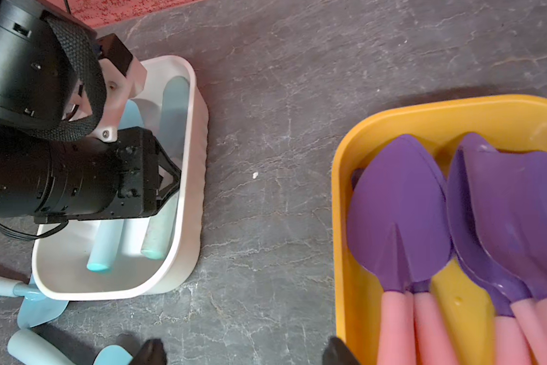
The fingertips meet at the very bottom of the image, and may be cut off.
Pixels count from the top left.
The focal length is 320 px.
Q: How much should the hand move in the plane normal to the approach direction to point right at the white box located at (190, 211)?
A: left: 0.047 metres; down: 0.076 metres
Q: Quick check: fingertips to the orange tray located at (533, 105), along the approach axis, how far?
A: approximately 0.154 metres
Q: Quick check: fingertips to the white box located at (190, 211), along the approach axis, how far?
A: approximately 0.192 metres
